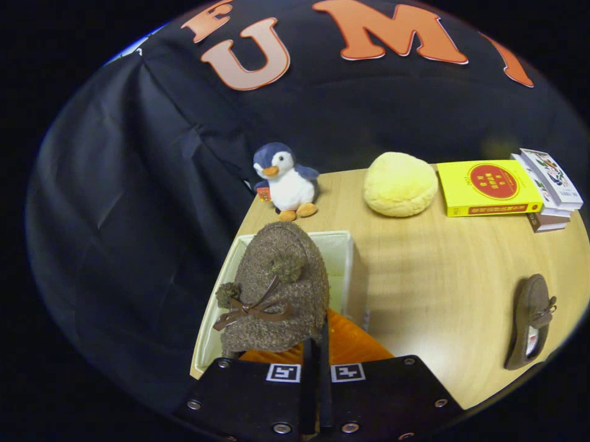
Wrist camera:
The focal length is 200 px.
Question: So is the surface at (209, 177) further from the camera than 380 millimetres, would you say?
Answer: Yes.

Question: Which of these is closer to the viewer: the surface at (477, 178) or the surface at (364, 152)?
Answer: The surface at (477, 178).

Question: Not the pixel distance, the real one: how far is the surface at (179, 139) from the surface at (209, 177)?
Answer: Approx. 263 millimetres.

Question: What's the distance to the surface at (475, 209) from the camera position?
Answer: Approx. 304 millimetres.

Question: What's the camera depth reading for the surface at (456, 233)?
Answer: Approx. 327 millimetres.

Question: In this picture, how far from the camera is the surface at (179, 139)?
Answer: Approx. 729 millimetres.

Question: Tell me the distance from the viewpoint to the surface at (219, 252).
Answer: Approx. 997 millimetres.

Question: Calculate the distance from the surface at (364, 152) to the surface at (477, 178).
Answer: Approx. 384 millimetres.

